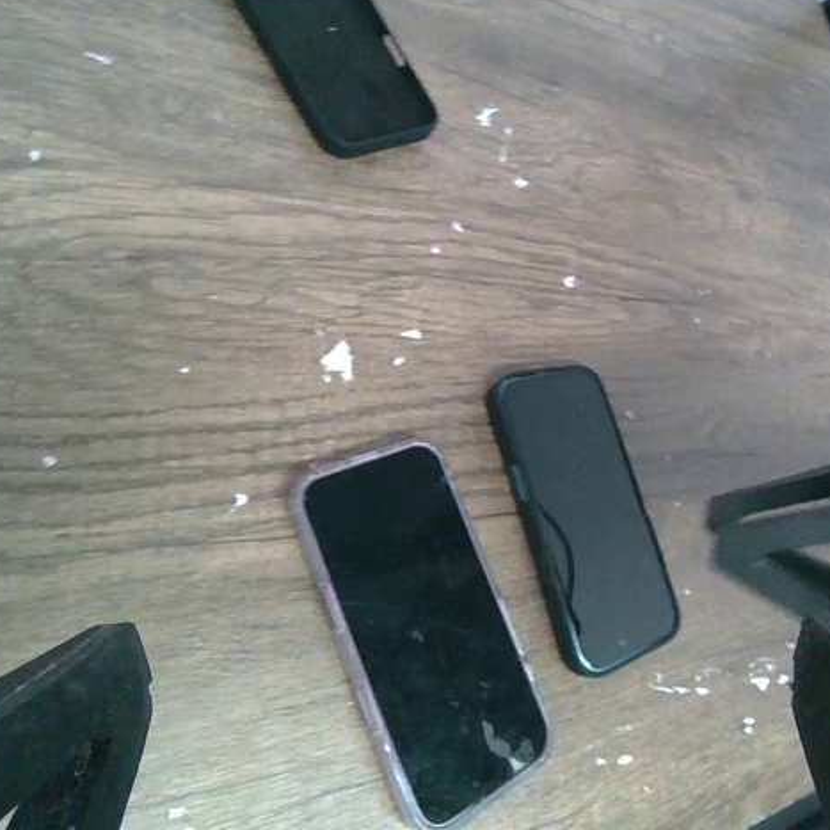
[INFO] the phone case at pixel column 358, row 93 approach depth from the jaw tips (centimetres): 33
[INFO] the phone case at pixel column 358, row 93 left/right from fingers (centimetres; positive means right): -6
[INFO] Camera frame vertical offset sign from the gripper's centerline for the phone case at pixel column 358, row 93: up
